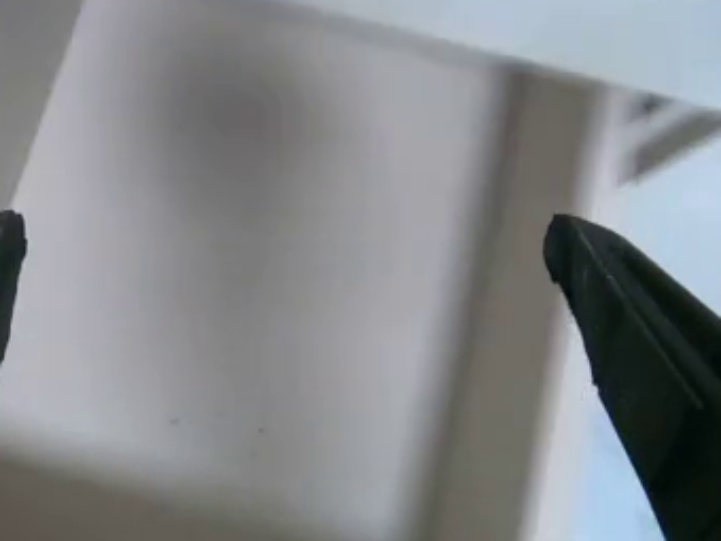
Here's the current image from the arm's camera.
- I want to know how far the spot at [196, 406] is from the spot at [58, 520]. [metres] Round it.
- distance from the spot at [196, 406] to the spot at [58, 520] is roughly 0.11m
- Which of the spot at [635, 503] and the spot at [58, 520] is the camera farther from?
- For the spot at [635, 503] versus the spot at [58, 520], the deeper object is the spot at [635, 503].
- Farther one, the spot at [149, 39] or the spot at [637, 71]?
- Of the spot at [149, 39] and the spot at [637, 71], the one farther from the camera is the spot at [149, 39].
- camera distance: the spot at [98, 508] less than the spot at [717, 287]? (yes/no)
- Yes
